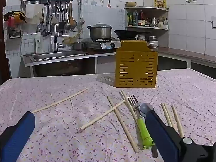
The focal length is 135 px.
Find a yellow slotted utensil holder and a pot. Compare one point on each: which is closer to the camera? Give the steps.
Yellow slotted utensil holder: pixel (135, 71), depth ≈ 44.8 cm
Pot: pixel (100, 31), depth ≈ 138.7 cm
Comparison: 44.8 < 138.7
Closer to the camera: yellow slotted utensil holder
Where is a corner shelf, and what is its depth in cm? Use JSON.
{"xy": [147, 19], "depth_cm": 192.6}
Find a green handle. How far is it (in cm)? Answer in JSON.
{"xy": [139, 121], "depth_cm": 25.4}
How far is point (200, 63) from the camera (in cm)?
106.9
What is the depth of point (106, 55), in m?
1.224
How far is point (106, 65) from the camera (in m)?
1.328
